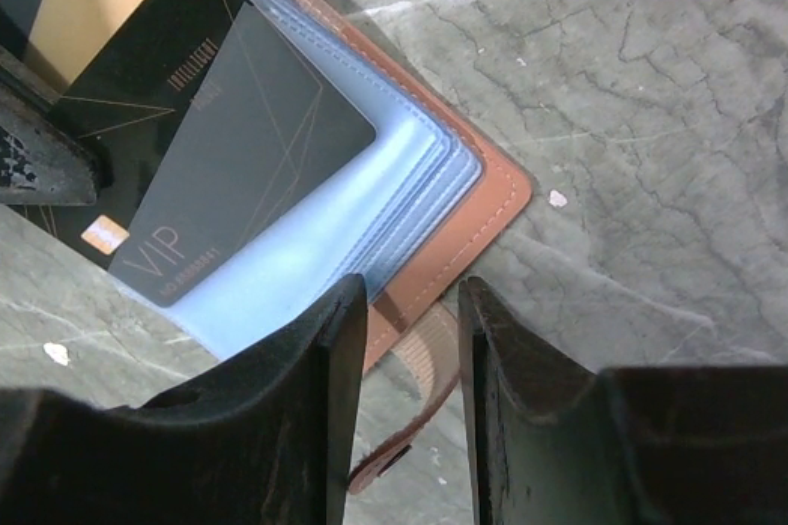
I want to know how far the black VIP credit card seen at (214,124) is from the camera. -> Close to 0.137 m.
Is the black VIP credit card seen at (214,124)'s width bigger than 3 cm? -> Yes.
